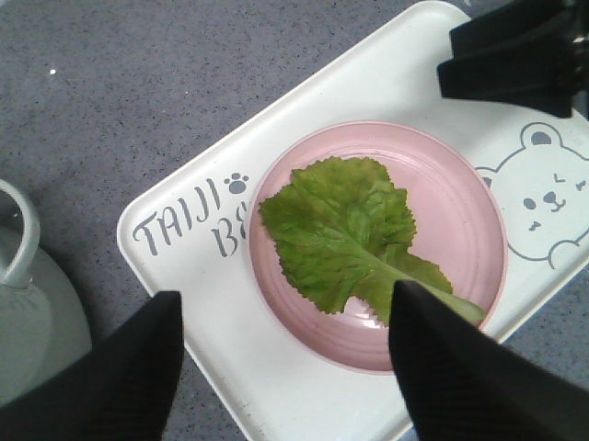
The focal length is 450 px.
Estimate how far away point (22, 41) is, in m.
0.452
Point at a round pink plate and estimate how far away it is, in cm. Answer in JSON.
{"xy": [461, 234], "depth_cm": 37.6}
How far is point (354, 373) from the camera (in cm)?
34.3
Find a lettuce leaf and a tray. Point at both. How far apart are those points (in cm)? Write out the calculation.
Lettuce leaf: pixel (340, 224), depth ~ 36.1 cm
Tray: pixel (180, 234), depth ~ 37.8 cm
Gap in the image plane ~ 13.2 cm
Depth gap = 37.8 - 36.1 = 1.7 cm
Total distance = sqrt(gap in the image plane**2 + depth gap**2) = sqrt(13.2**2 + 1.7**2) = 13.3 cm
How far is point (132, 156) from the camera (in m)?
0.406
